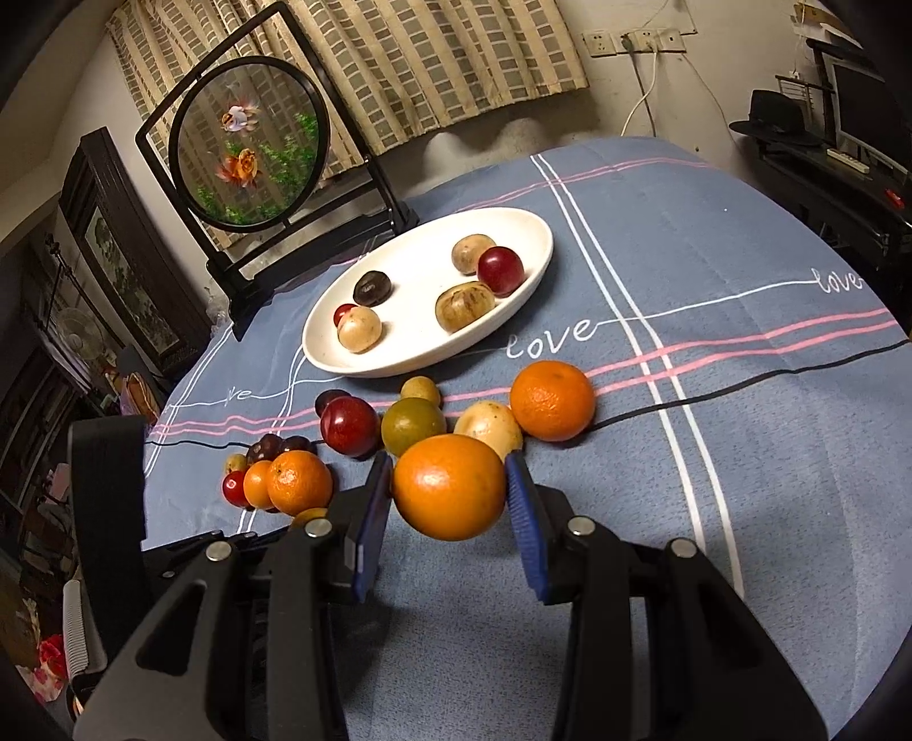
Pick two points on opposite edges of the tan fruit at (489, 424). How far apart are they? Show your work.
Actual span ≈ 3.3 cm
Edge pixels: (465, 410), (522, 443)
Span in pixels = √((522 − 465)² + (443 − 410)²) = 66 px
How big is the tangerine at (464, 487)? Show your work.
Actual span ≈ 3.6 cm
Edge pixels: (392, 487), (505, 487)
Span in pixels = 505 − 392 = 113 px
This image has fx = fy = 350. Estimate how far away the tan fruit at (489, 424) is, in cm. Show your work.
Distance = focal length × actual span ÷ span in pixels = 350 × 3.3 ÷ 66 = 17.5 cm
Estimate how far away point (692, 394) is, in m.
0.152
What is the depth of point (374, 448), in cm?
23.1
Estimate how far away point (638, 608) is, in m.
0.102
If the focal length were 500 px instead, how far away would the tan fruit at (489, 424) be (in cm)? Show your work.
Distance = focal length × actual span ÷ span in pixels = 500 × 3.3 ÷ 66 = 25.0 cm
